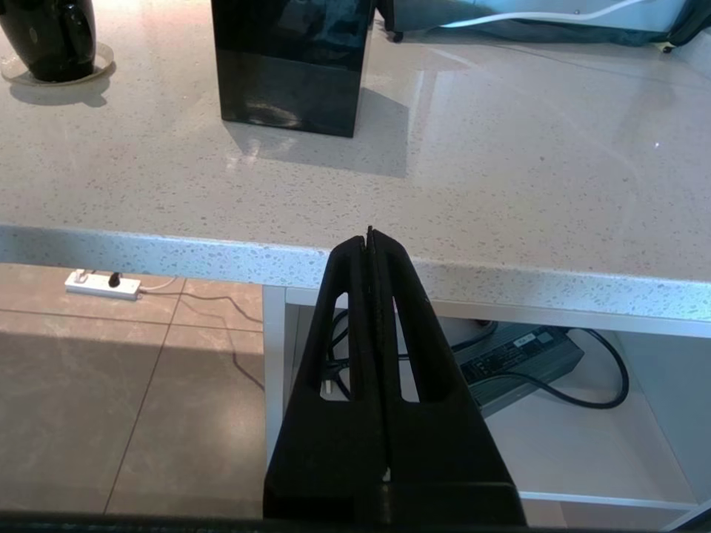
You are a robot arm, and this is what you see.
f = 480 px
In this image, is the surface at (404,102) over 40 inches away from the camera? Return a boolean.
false

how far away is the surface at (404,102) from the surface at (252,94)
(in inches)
6.5 inches

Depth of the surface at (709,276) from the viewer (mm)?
363 millimetres

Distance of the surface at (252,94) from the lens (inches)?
16.8 inches

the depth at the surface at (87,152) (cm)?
38.6 centimetres

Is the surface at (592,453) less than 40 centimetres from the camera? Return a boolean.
false

